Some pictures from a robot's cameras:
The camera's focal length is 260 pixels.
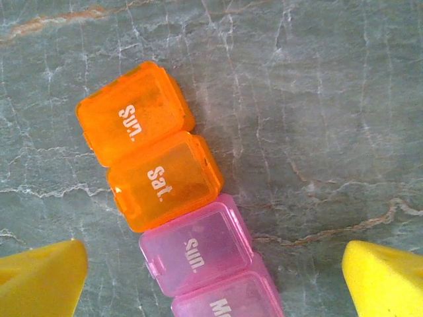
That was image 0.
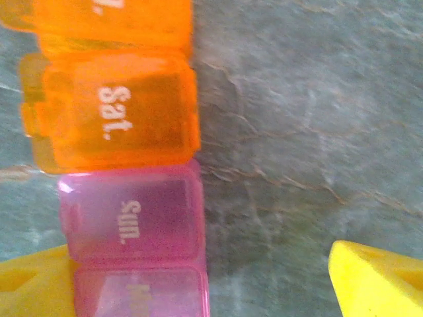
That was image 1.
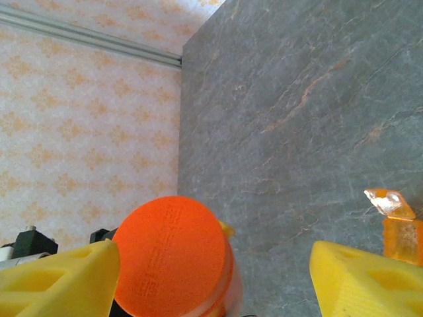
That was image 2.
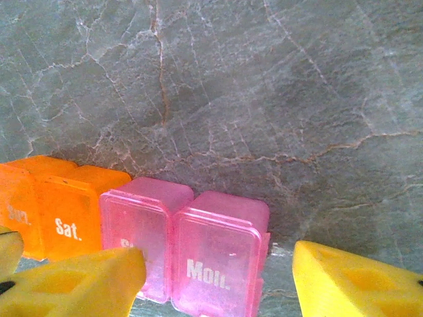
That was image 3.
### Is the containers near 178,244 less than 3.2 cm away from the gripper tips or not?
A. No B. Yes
B.

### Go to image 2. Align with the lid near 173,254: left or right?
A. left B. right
A.

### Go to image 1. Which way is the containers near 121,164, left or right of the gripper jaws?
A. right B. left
B.

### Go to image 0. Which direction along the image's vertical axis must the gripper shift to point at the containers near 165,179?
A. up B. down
A.

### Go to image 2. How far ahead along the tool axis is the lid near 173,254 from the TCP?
0.7 cm

